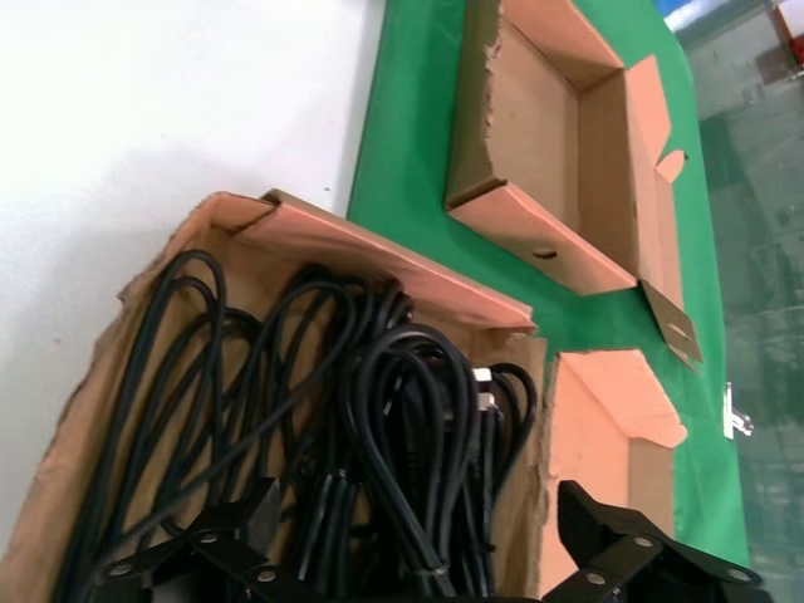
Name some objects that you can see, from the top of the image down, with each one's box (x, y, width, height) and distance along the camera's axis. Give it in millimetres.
1. green tablecloth: [349, 0, 398, 564]; 318 mm
2. open cardboard box: [446, 0, 256, 362]; 462 mm
3. open cardboard box: [0, 191, 564, 412]; 239 mm
4. open cardboard box: [539, 349, 148, 246]; 403 mm

